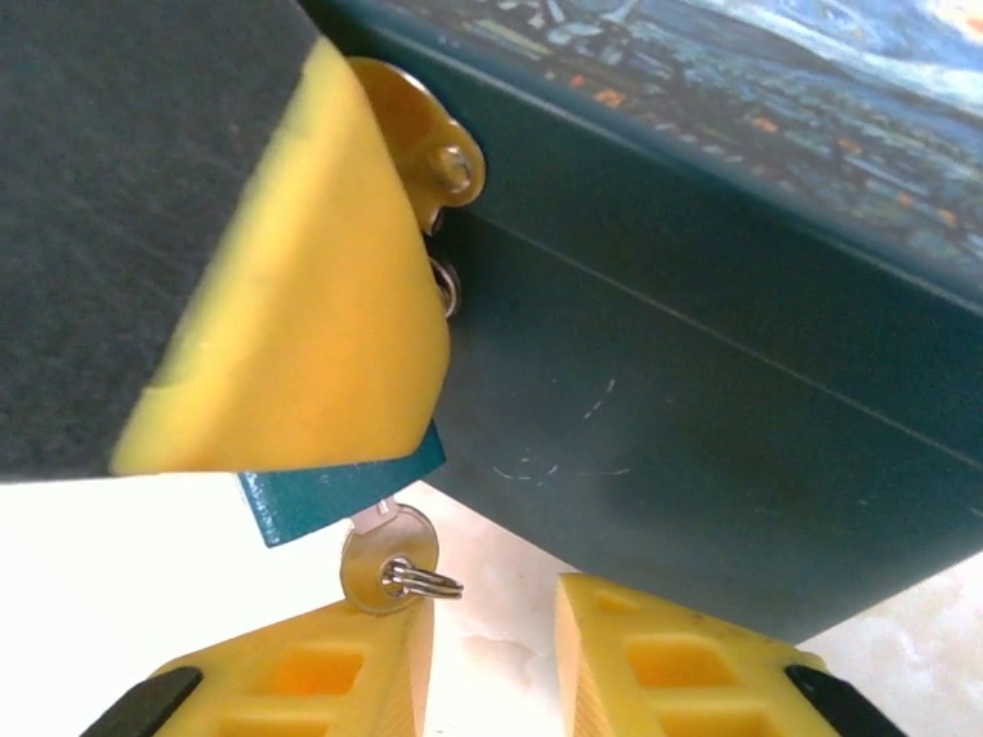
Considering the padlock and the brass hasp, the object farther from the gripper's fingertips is the brass hasp.
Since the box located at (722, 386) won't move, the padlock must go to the right in the image to meet it.
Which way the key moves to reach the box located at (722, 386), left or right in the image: right.
